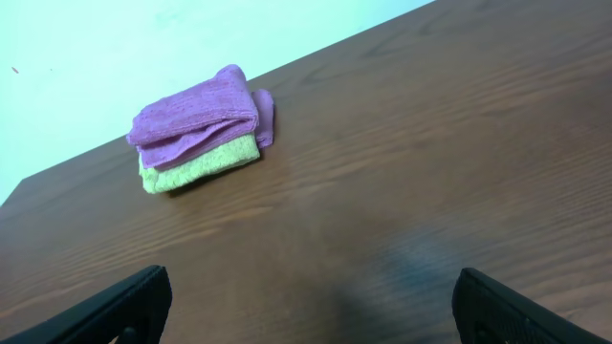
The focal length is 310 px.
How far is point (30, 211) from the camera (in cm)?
51.6
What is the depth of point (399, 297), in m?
0.22
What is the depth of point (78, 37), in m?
0.54
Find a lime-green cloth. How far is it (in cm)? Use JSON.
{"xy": [236, 152], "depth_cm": 37.4}
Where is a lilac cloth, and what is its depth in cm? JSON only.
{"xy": [207, 115], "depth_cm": 35.9}
